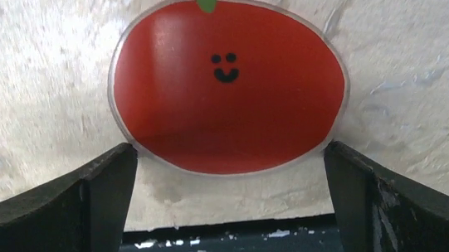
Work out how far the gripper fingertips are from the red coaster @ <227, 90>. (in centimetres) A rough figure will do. 3 cm
